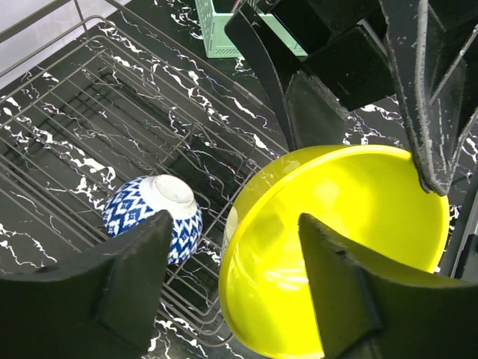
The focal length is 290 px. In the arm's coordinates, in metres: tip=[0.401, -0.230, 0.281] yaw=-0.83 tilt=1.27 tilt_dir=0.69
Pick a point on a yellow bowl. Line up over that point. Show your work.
Yellow bowl: at (362, 190)
Going straight down, the gripper lands at: (236, 220)
Error right in the image: about 0.070 m
Error up in the image: about 0.019 m
Image right, in the arm's axes = (cos(yaw), sin(yaw)) = (cos(-0.83), sin(-0.83)) = (0.675, -0.738)
Image up, in the arm's axes = (-sin(yaw), cos(yaw)) = (0.738, 0.675)
Move = error right * image right + error up * image up = 0.070 * (0.675, -0.738) + 0.019 * (0.738, 0.675) = (0.061, -0.039) m
Goal = tip + move = (0.401, -0.230) + (0.061, -0.039) = (0.462, -0.269) m
Length of the move = sqrt(0.061^2 + (-0.039)^2) = 0.072 m
Already lined up (within 0.02 m)? 0.072 >= 0.02, so no
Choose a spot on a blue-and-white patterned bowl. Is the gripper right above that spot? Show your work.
Blue-and-white patterned bowl: at (145, 196)
Going straight down, the gripper lands at: (236, 220)
Error right in the image: about -0.069 m
Error up in the image: about 0.061 m
Image right, in the arm's axes = (cos(yaw), sin(yaw)) = (cos(-0.83), sin(-0.83)) = (0.675, -0.738)
Image up, in the arm's axes = (-sin(yaw), cos(yaw)) = (0.738, 0.675)
Move = error right * image right + error up * image up = -0.069 * (0.675, -0.738) + 0.061 * (0.738, 0.675) = (-0.002, 0.092) m
Goal = tip + move = (0.401, -0.230) + (-0.002, 0.092) = (0.399, -0.138) m
Length of the move = sqrt((-0.002)^2 + 0.092^2) = 0.092 m
Lined up (within 0.02 m)? 0.092 >= 0.02, so no
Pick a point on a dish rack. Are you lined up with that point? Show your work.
Dish rack: at (112, 111)
Going straight down, the gripper lands at: (236, 220)
Error right in the image: about -0.150 m
Error up in the image: about 0.227 m
Image right, in the arm's axes = (cos(yaw), sin(yaw)) = (cos(-0.83), sin(-0.83)) = (0.675, -0.738)
Image up, in the arm's axes = (-sin(yaw), cos(yaw)) = (0.738, 0.675)
Move = error right * image right + error up * image up = -0.150 * (0.675, -0.738) + 0.227 * (0.738, 0.675) = (0.066, 0.264) m
Goal = tip + move = (0.401, -0.230) + (0.066, 0.264) = (0.467, 0.034) m
Length of the move = sqrt(0.066^2 + 0.264^2) = 0.272 m
Lined up (within 0.02 m)? 0.272 >= 0.02, so no
